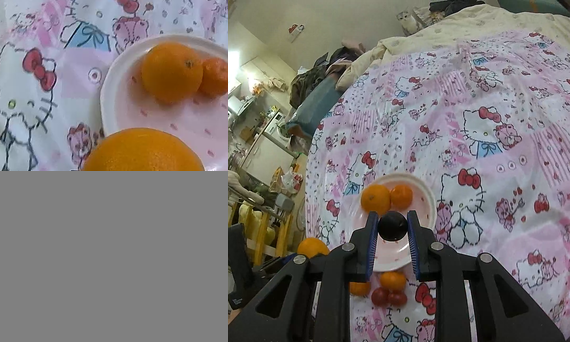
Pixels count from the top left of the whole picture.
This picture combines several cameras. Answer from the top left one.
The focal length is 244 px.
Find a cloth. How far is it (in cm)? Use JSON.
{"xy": [15, 27], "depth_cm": 22.8}
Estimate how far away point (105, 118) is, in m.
0.21
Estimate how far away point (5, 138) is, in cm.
18.9
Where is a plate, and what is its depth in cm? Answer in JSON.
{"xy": [224, 134], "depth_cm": 26.0}
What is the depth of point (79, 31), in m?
0.26
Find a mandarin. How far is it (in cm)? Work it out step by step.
Pixel: (216, 77)
Endpoints: (214, 98), (219, 57)
Size in the image = √((219 - 214)² + (98 - 57)²) = 41 px
Actual size ≈ 4.6 cm
Depth = focal length · actual size / size in the image = 244 · 4.6 / 41 = 27.4 cm
